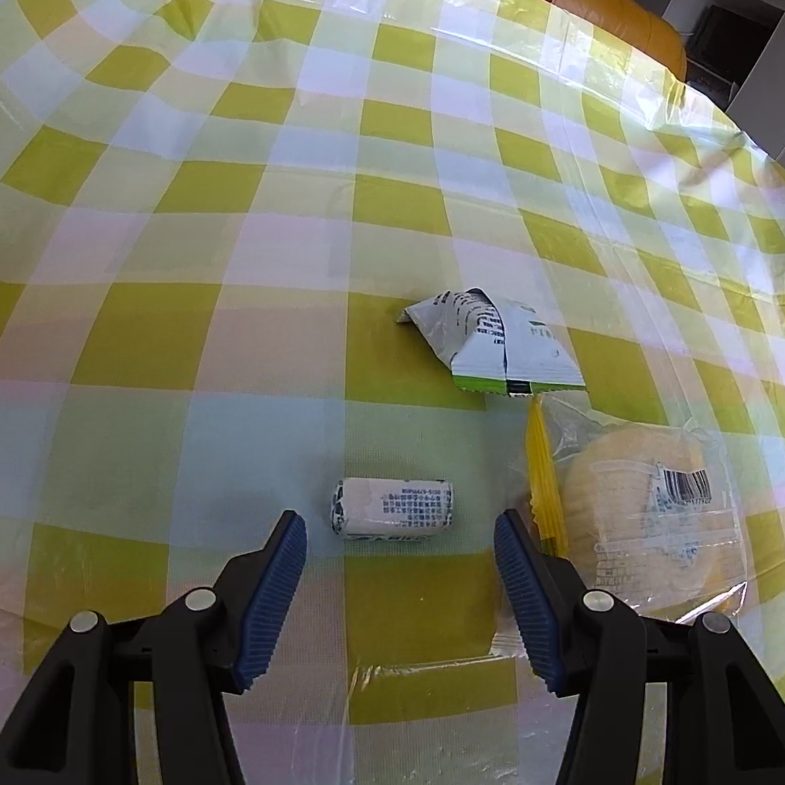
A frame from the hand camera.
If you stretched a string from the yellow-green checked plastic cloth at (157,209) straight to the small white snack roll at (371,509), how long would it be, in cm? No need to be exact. 20 cm
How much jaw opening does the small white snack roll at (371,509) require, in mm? 17 mm
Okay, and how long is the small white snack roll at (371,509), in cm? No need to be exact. 4 cm
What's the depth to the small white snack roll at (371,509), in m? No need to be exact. 0.11 m
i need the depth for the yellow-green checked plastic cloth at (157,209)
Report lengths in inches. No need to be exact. 7 in
